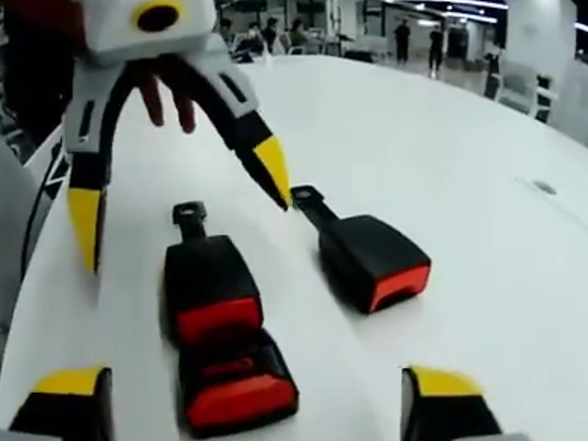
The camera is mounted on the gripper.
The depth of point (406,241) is 19.7 centimeters.
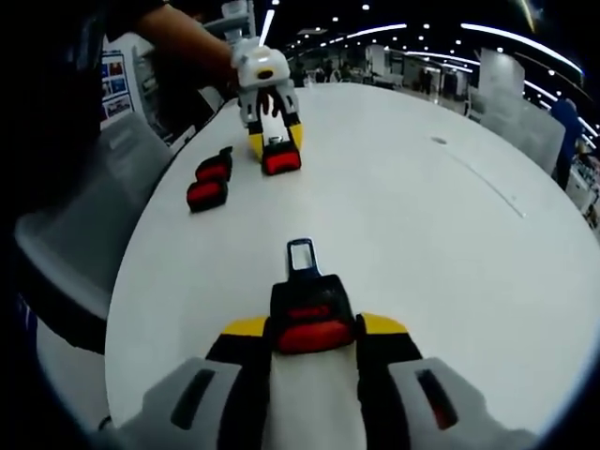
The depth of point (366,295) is 13.6 centimeters.
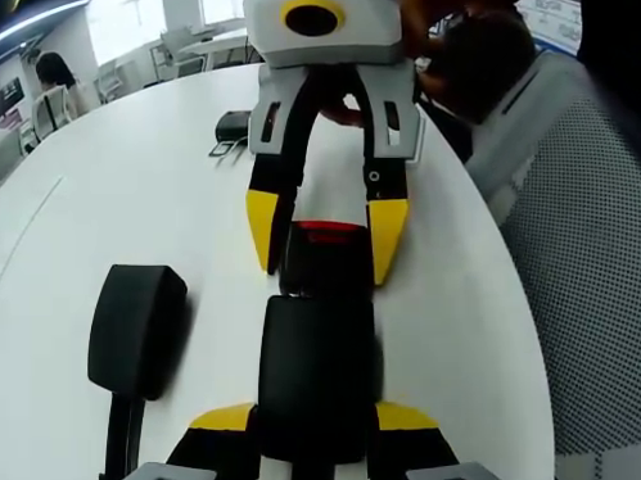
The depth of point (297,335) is 10.8 centimeters.
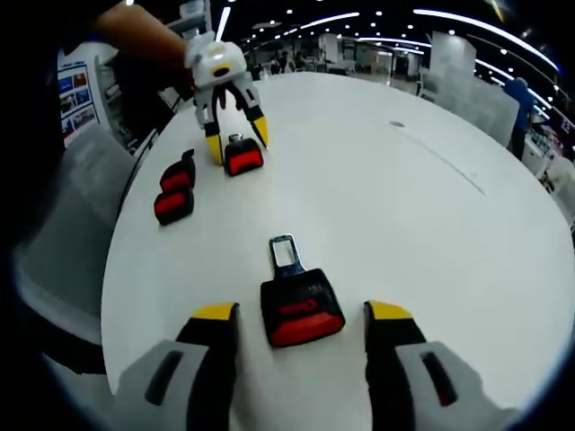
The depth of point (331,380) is 9.2 centimeters.
